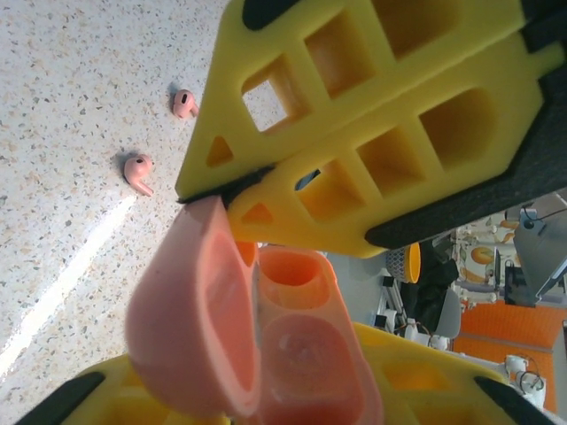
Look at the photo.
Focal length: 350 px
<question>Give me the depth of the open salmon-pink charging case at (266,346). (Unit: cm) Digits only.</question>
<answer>6.4</answer>
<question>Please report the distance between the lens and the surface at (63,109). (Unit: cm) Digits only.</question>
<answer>20.7</answer>
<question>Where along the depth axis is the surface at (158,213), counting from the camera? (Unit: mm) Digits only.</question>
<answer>271</answer>
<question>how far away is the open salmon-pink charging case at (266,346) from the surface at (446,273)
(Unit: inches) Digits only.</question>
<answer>71.0</answer>
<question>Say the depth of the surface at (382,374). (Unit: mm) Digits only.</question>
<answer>64</answer>
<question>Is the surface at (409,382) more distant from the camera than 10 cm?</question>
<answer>no</answer>
